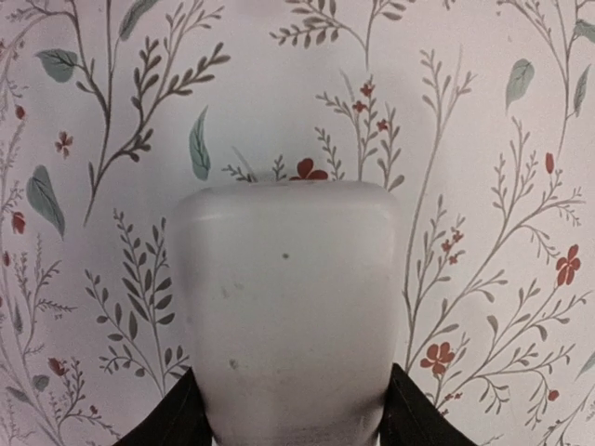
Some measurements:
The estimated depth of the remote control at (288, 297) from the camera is 7 cm.
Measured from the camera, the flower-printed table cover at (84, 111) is 10 cm away.
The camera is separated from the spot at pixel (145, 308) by 11 cm.
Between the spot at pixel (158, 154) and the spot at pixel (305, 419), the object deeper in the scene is the spot at pixel (158, 154).
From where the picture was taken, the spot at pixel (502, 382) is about 11 cm away.
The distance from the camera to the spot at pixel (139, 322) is 12 cm.
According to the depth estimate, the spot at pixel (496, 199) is 10 cm from the camera.
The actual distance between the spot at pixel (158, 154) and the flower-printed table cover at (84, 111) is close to 4 cm.
